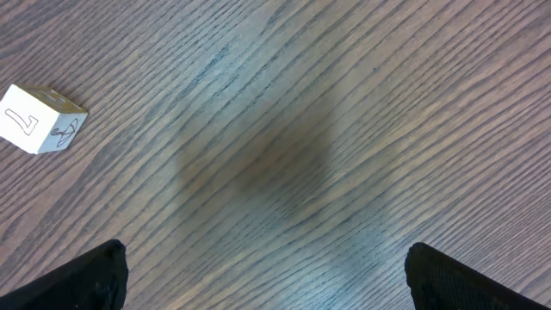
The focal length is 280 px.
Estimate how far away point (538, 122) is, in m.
0.205
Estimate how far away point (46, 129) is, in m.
0.162
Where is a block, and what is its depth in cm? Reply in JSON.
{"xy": [43, 119], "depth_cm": 16.1}
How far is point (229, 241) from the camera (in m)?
0.208
